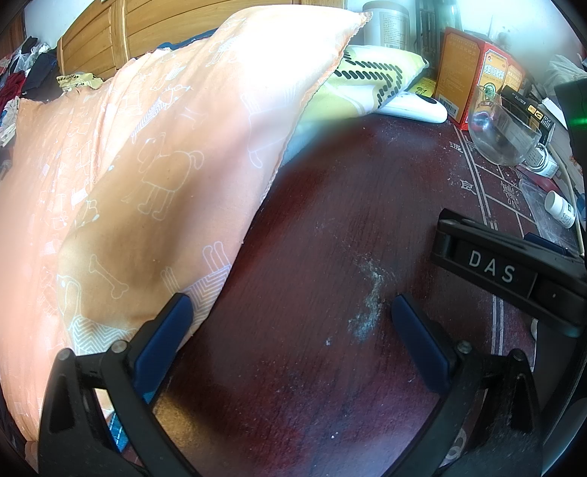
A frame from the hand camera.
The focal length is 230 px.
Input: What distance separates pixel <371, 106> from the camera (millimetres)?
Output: approximately 202 mm
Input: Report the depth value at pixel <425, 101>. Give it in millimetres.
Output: approximately 213 mm
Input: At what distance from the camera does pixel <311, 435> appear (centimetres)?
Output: approximately 7.9 cm
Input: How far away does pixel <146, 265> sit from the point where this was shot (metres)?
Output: approximately 0.099 m
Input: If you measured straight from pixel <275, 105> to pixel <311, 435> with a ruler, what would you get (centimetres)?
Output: approximately 17.6 cm
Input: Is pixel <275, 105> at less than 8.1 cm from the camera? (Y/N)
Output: N
